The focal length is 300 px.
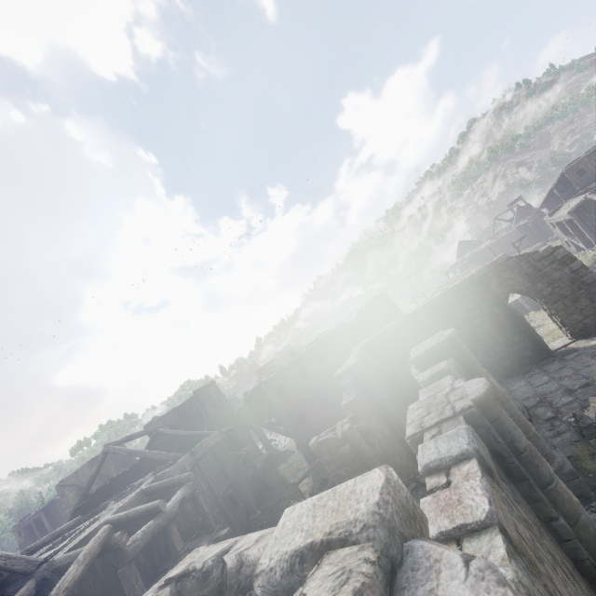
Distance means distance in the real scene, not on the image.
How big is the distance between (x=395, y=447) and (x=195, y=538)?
1097 cm

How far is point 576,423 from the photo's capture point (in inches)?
415

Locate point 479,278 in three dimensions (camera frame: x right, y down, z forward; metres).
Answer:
(10.67, -1.13, 17.56)

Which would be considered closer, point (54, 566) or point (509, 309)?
point (54, 566)

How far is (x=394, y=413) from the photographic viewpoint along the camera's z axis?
15742mm

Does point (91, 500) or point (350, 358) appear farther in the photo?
point (91, 500)

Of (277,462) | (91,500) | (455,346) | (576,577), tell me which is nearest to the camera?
(576,577)

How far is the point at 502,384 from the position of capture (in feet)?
55.6

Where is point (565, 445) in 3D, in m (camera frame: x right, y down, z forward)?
(9.66, 5.32, 10.75)

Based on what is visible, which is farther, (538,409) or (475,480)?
(538,409)

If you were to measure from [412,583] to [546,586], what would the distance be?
11.0ft

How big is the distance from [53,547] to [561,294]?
92.7ft

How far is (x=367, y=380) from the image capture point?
52.6 feet

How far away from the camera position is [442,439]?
442 centimetres

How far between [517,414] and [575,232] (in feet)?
118

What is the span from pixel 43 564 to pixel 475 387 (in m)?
14.0

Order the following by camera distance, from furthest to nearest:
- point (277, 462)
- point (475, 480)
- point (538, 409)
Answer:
point (277, 462)
point (538, 409)
point (475, 480)

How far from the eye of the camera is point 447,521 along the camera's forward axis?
310 cm

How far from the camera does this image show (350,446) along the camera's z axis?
35.4 feet

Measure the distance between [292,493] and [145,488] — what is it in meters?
11.1

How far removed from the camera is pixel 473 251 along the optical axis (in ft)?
200

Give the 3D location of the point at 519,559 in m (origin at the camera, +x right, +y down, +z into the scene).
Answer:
(2.00, 2.36, 2.69)

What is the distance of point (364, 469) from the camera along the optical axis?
1065 cm
